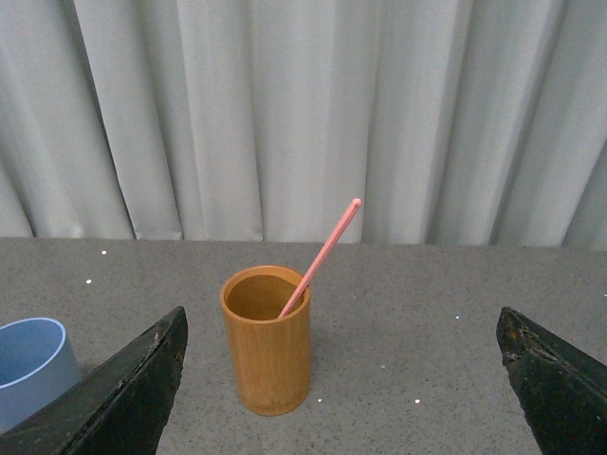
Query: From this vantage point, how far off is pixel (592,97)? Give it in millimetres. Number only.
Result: 533
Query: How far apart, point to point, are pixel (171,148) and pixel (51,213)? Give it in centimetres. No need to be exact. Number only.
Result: 25
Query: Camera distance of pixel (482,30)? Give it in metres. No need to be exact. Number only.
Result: 0.51
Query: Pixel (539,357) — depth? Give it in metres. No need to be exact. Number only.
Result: 0.08
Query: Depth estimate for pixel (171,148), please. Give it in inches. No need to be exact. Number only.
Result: 23
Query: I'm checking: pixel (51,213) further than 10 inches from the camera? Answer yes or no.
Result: Yes
